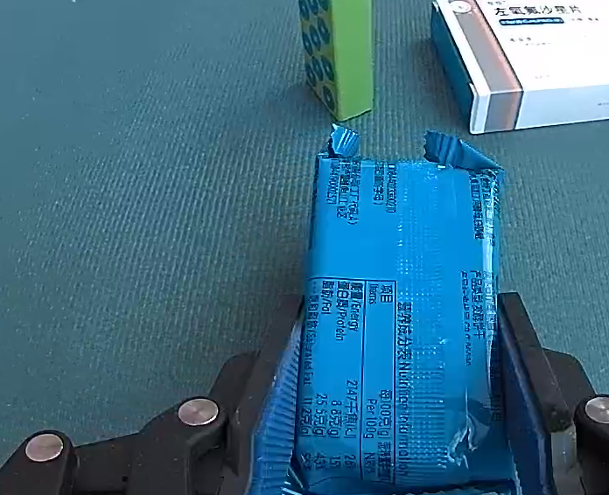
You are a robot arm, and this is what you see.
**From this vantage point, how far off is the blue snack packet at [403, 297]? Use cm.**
Approx. 10.9 centimetres

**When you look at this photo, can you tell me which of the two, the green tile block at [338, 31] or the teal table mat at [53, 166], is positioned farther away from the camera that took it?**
The teal table mat

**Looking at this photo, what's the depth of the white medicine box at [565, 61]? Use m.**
Approx. 0.174 metres

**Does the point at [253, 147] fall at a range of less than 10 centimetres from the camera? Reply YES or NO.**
NO

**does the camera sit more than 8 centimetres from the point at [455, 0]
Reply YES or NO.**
YES

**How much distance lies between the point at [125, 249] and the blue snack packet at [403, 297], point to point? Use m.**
Approx. 0.103 metres

